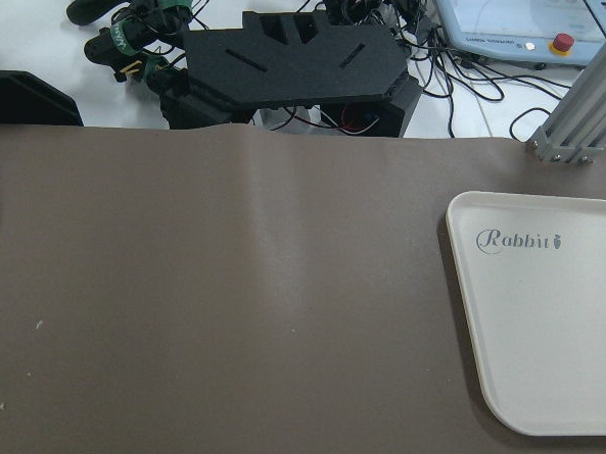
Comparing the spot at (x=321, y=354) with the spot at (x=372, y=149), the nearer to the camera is the spot at (x=321, y=354).
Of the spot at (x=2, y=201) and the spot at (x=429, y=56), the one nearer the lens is the spot at (x=2, y=201).
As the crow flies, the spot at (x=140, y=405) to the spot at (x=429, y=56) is 67.1 cm.
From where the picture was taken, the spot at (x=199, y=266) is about 39.4 cm away.
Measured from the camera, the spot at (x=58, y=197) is 41.3 cm away.
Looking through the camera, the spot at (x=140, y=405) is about 33.0 cm away.
